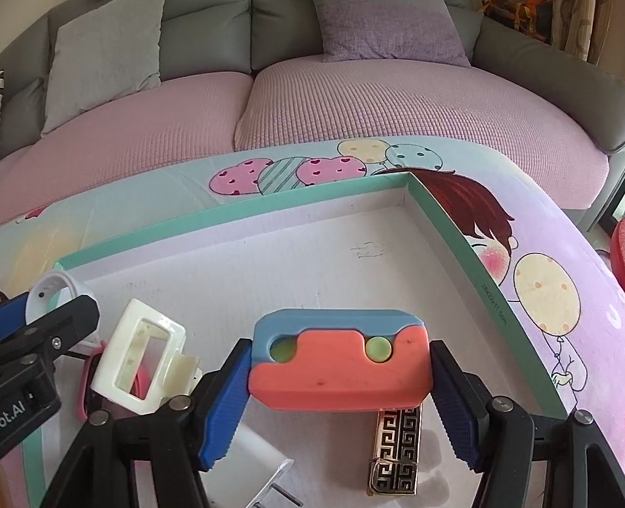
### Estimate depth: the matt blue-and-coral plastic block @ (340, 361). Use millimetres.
Around 104 millimetres.

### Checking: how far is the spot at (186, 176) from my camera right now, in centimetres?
Roughly 28.2 centimetres from the viewpoint.

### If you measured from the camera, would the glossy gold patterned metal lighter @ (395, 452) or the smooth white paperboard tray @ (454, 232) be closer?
I'd say the glossy gold patterned metal lighter.

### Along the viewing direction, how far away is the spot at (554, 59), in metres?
It's about 0.503 metres away.

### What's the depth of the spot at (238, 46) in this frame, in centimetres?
69.1 centimetres, roughly.

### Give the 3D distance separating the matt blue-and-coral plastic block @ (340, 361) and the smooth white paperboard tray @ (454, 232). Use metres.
That's roughly 0.115 metres.

